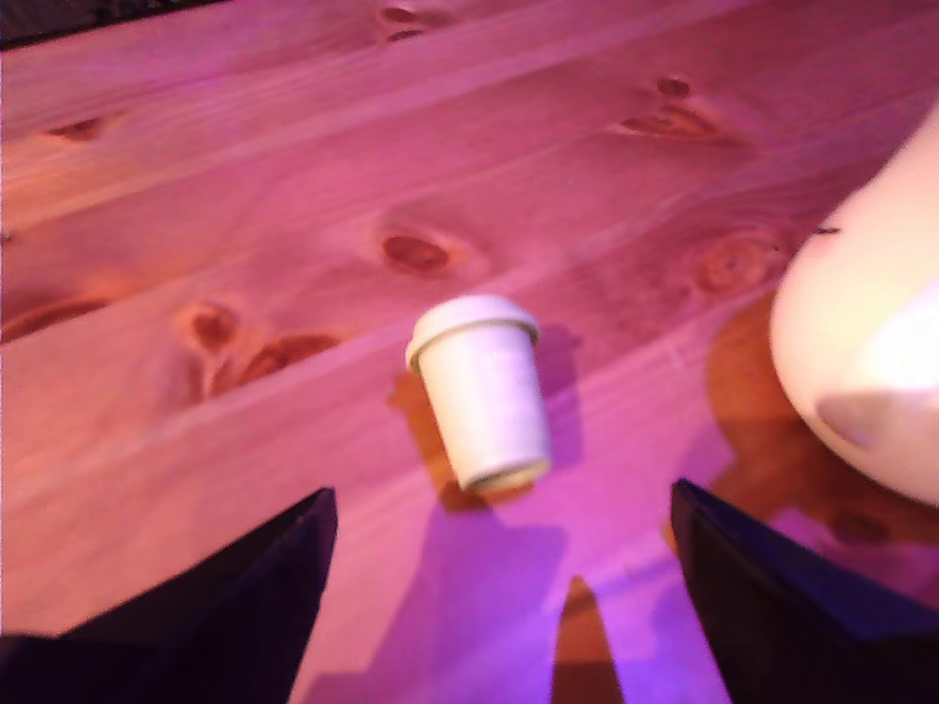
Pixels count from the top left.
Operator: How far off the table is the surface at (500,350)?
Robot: 30 mm
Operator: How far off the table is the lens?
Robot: 159 mm
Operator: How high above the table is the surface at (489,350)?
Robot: 30 mm
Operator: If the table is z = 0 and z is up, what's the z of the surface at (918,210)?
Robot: 69 mm
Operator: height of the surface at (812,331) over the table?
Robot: 36 mm
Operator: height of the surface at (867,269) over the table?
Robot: 54 mm
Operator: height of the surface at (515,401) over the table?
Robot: 26 mm
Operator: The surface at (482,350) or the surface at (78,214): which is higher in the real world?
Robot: The surface at (482,350)
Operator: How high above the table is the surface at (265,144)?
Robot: 0 mm
